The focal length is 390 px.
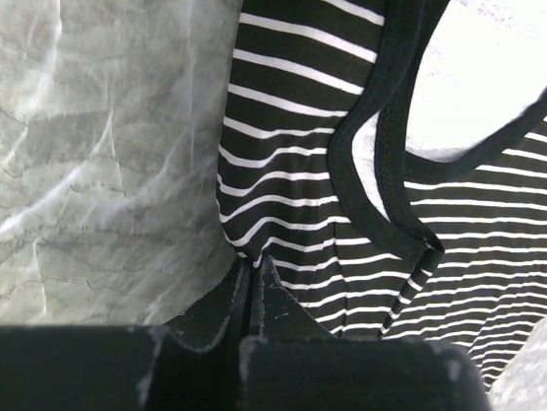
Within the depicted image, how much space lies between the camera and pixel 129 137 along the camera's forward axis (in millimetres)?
114

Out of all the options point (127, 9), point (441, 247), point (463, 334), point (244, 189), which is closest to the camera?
point (127, 9)

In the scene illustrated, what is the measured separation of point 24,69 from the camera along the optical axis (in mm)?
96

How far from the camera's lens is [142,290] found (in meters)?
0.138

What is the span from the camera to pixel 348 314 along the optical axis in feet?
0.625

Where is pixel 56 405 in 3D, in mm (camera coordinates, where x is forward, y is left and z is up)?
(29, 17, -16)

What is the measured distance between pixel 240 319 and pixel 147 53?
75 millimetres

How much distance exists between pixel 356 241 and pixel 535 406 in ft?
1.361

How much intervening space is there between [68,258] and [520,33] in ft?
0.638

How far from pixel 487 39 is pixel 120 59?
13.9 centimetres

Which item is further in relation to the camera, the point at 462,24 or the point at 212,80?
the point at 462,24

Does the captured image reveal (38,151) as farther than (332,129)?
No

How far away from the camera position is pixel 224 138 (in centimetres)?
12.5

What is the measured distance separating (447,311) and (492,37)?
152 millimetres

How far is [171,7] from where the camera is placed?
0.341ft

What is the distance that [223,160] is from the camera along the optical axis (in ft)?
0.419

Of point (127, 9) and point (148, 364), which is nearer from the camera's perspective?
point (148, 364)

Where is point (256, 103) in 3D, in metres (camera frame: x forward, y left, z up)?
(0.123, 0.005, 0.032)

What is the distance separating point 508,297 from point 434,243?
112mm

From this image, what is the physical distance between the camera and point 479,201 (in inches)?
7.76

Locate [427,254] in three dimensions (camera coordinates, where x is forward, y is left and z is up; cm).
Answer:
(19.1, -7.7, -2.5)

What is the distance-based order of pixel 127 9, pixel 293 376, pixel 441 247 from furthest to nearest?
pixel 441 247, pixel 127 9, pixel 293 376

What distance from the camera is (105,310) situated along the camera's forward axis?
13.5 centimetres
